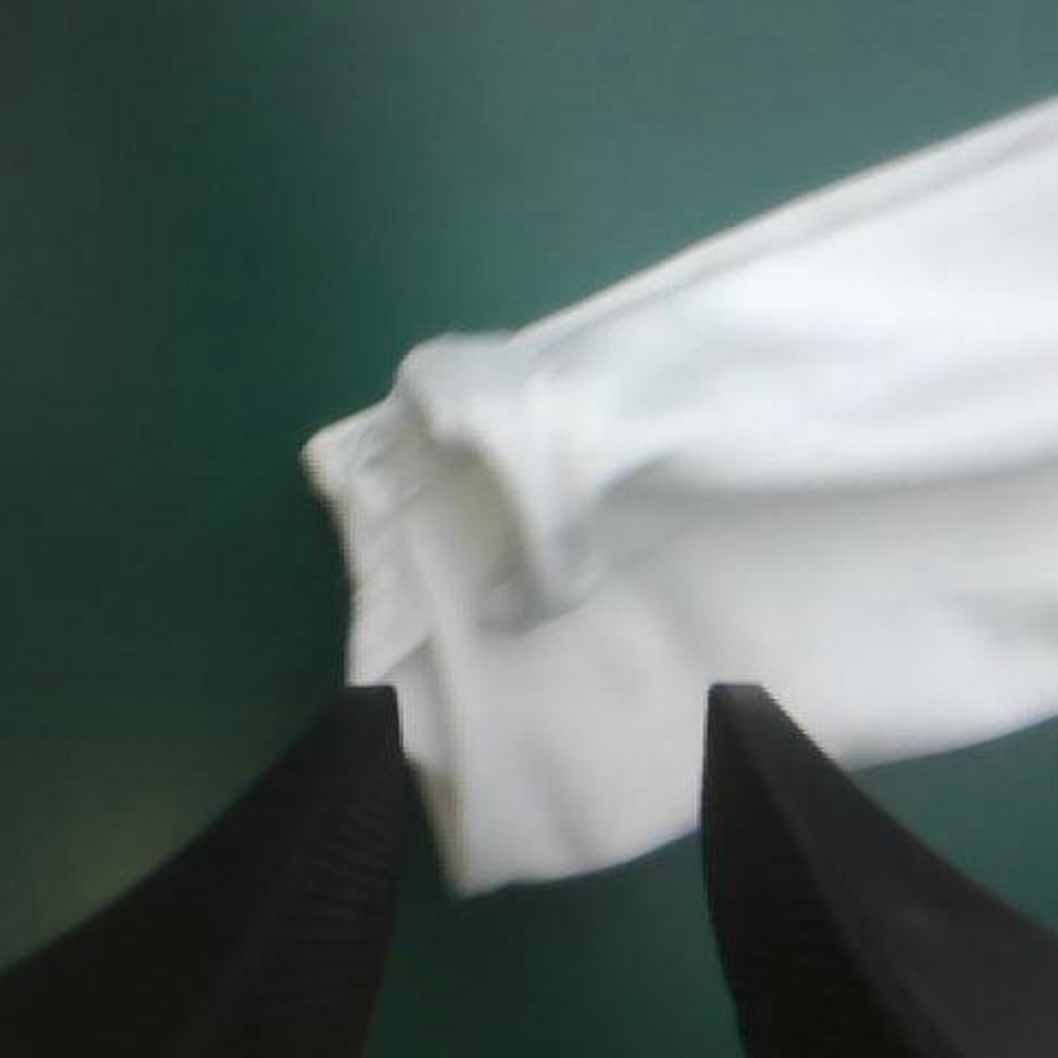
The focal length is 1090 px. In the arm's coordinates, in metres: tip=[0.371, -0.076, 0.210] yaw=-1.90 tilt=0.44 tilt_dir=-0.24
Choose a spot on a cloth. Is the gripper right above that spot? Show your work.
Cloth: pixel (1008, 384)
Spot straight below the gripper: (584, 657)
Gap right in the image: about 0.095 m
Gap up in the image: about 0.058 m
Image right, in the arm's axes = (cos(yaw), sin(yaw)) = (cos(-1.90), sin(-1.90)) = (-0.323, -0.946)
Image up, in the arm's axes = (-sin(yaw), cos(yaw)) = (0.946, -0.323)
Move = gap right * image right + gap up * image up = 0.095 * (-0.323, -0.946) + 0.058 * (0.946, -0.323) = (0.024, -0.109) m
New position = tip + move = (0.371, -0.076) + (0.024, -0.109) = (0.395, -0.185) m
Distance to move = sqrt(0.024^2 + (-0.109)^2) = 0.112 m
Lined up (within 0.02 m)? 0.112 >= 0.02, so no
